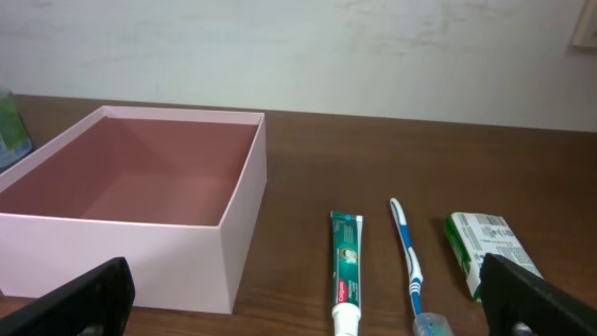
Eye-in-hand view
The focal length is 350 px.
Moving the toothpaste tube located at (346, 223) toward the container located at (138, 188): is that a move to the left or to the right in this view?
Options: right | left
left
Look at the container located at (138, 188): is the toothbrush located at (398, 214) to its left or its right in the photo?
Options: left | right
right
